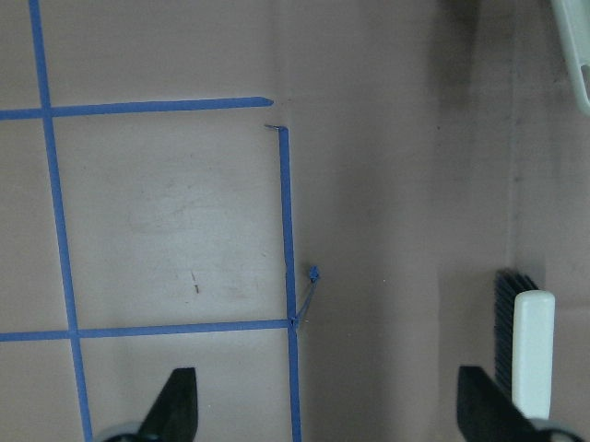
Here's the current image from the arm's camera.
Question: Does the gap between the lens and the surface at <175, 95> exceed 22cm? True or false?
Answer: True.

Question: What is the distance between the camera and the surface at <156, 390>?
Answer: 48.3cm.

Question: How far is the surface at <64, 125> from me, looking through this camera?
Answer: 43.9cm.

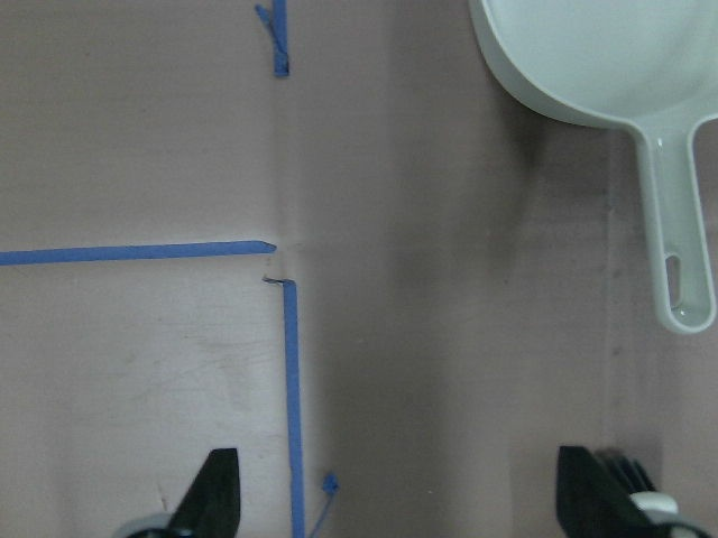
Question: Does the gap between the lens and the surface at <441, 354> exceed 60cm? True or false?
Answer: False.

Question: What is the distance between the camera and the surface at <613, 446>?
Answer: 40.2cm.

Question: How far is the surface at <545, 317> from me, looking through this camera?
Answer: 39.2cm.

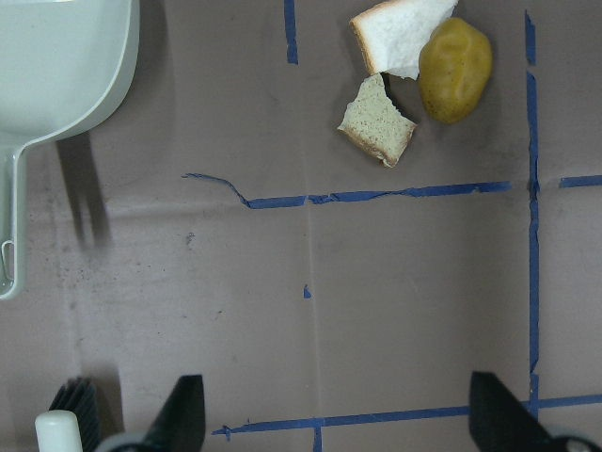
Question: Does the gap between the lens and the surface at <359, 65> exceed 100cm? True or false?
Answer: False.

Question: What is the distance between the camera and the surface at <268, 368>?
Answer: 46.5cm.

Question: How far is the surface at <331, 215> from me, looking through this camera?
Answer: 44.9cm.

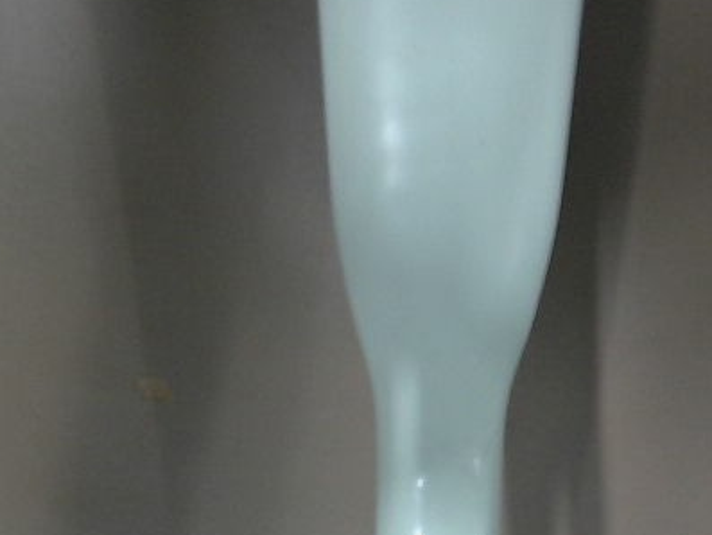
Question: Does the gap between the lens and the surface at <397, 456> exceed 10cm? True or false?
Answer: True.

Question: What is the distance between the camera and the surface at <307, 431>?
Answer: 23.2cm.

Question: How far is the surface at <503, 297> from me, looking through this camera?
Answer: 14.6cm.

